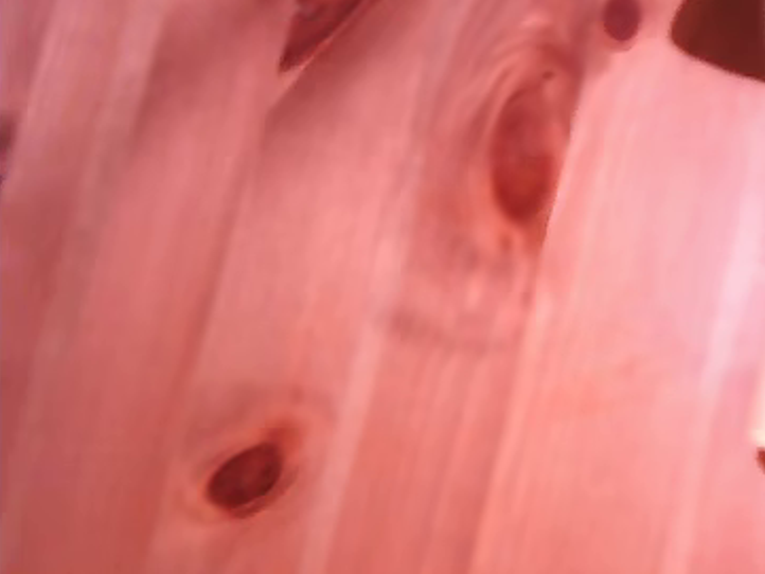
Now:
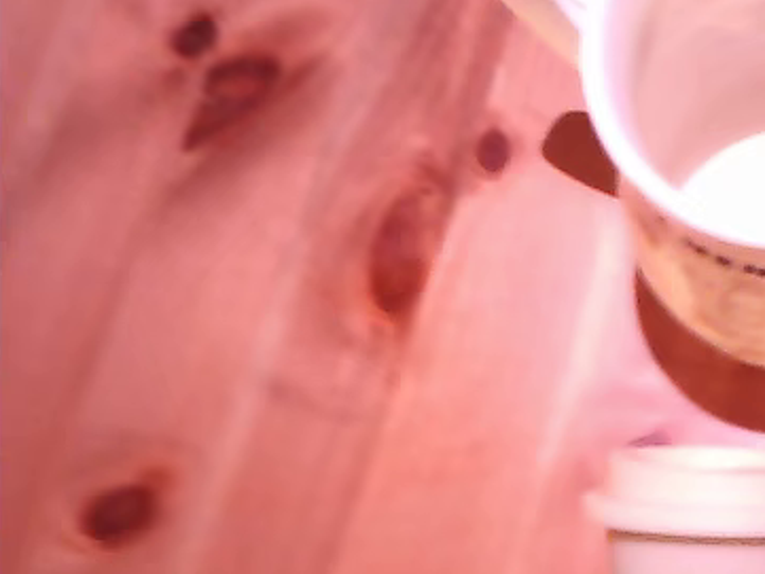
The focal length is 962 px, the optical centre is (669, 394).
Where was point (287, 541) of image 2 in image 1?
[426, 494]
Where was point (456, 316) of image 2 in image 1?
[595, 215]
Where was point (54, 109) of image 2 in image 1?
[148, 46]
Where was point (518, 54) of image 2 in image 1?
out of view
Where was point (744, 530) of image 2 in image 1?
moved
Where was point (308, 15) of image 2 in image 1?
out of view
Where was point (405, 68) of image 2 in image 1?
out of view
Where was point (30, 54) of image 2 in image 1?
out of view
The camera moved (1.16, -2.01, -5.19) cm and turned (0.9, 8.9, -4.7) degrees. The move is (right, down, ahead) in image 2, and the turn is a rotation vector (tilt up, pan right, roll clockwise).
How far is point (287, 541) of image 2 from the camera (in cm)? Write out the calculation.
Match in image 1: (426, 494)
Lens distortion: small
Without the rotation = (426, 494) rotated by (-0.9, -8.9, 4.7) degrees = (250, 487)
Parallax in y = 487 − 541 = -54 px
Pixels from centre = 487 − 394 = 93 px
Depth = (focal length × move down − pixels from centre × move ahead) ÷ parallax = (962 × (-2.01) − 93 × (-5.19)) ÷ (-54) = (-1933.62 − (-482.67)) ÷ (-54) = -1450.95 ÷ (-54) = 26.9 cm
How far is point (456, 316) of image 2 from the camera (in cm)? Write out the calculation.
Match in image 1: (595, 215)
Lens distortion: small
Without the rotation = (595, 215) rotated by (-0.9, -8.9, 4.7) degrees = (457, 215)
Parallax in y = 215 − 316 = -101 px
Pixels from centre = 215 − 394 = -179 px
Depth = (focal length × move down − pixels from centre × move ahead) ÷ parallax = (962 × (-2.01) − (-179) × (-5.19)) ÷ (-101) = (-1933.62 − 929.01) ÷ (-101) = -2862.63 ÷ (-101) = 28.3 cm
